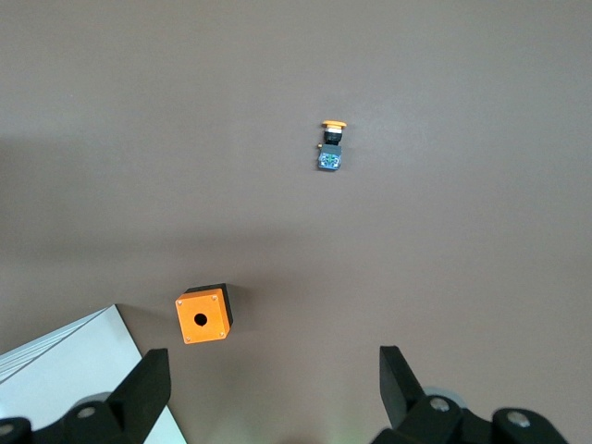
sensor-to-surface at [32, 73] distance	0.602 m
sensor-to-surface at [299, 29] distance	0.579 m
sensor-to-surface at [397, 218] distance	0.619 m
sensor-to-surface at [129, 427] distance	0.116 m
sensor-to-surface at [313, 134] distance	0.603 m
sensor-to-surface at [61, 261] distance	0.647 m
